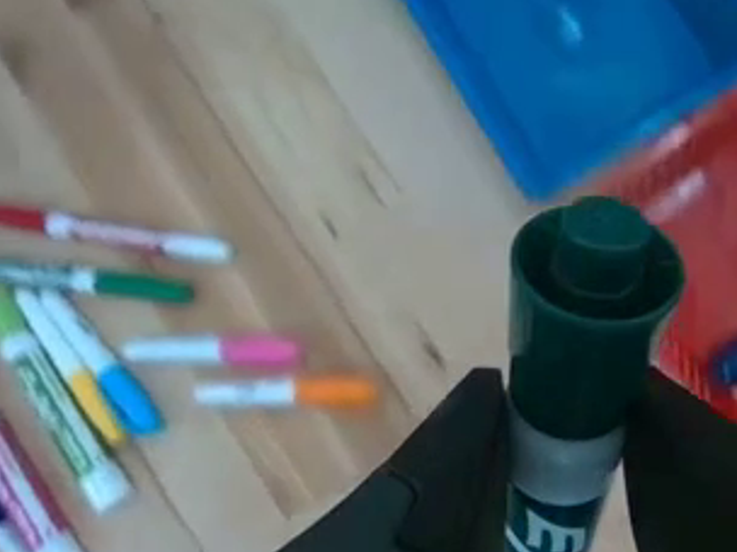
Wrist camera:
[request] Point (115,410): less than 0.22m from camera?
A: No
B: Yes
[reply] A
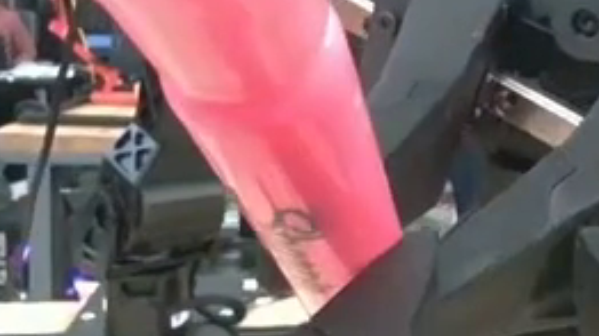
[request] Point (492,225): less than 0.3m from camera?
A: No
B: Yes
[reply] B
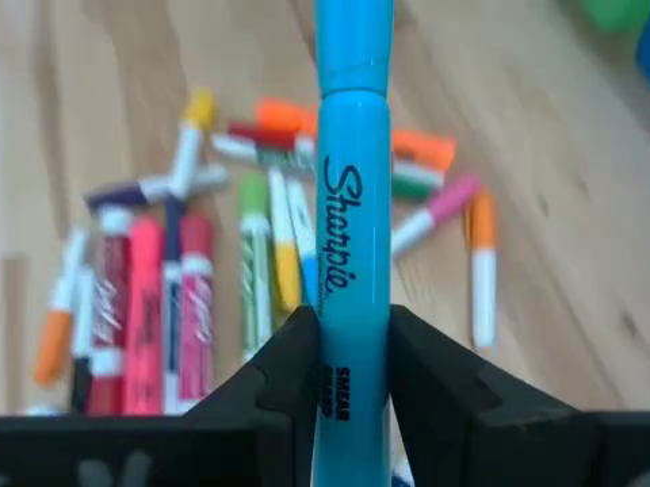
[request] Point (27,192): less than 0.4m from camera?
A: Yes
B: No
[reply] A
